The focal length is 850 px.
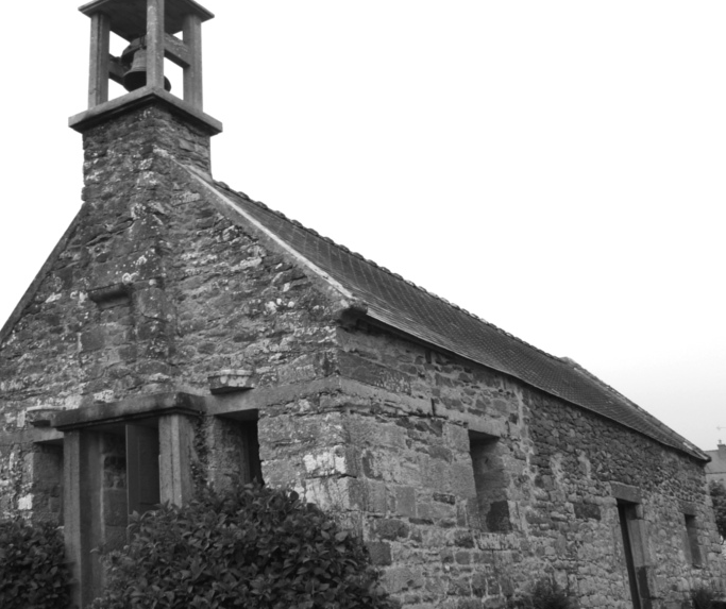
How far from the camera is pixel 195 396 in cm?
811

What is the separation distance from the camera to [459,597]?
328 inches

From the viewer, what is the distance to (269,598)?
6516mm

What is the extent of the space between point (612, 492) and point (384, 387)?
20.1 ft

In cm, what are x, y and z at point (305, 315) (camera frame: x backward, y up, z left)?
(-793, -10, 54)

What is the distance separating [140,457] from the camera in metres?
8.05

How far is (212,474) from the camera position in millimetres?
7970

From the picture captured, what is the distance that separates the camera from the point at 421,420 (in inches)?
342

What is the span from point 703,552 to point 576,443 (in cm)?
600

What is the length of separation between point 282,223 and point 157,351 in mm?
2463

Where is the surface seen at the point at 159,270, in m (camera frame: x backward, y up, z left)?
(-8.65, 0.35, 2.07)

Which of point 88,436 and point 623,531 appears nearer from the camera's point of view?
point 88,436

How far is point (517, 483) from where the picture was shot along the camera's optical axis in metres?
10.1

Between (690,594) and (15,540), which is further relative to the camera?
(690,594)

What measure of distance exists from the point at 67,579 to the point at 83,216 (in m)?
3.84

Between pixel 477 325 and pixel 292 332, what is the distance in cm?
618

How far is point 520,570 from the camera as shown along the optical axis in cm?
971

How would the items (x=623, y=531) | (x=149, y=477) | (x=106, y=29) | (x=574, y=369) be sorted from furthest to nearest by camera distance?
(x=574, y=369) > (x=623, y=531) > (x=106, y=29) > (x=149, y=477)

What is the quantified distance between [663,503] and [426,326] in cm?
757

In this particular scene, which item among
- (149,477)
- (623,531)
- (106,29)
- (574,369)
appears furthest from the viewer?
(574,369)

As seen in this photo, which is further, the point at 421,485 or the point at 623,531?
the point at 623,531

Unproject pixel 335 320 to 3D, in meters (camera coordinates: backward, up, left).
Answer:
(-7.77, -0.15, 0.25)

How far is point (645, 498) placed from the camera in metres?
14.0
